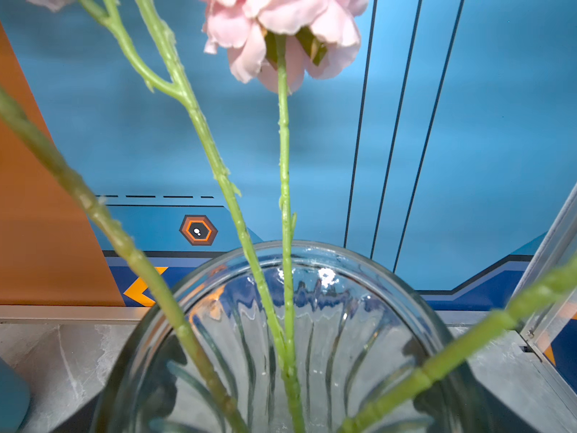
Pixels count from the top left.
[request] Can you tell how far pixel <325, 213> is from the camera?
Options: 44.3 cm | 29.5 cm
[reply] 29.5 cm
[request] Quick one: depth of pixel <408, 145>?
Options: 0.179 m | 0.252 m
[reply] 0.252 m
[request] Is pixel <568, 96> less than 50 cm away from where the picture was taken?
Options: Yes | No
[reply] Yes
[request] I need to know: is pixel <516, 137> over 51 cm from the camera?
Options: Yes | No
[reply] No
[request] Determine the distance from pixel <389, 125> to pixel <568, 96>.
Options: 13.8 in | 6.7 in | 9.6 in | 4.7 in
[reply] 6.7 in
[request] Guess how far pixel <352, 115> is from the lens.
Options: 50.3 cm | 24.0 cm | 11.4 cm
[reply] 24.0 cm
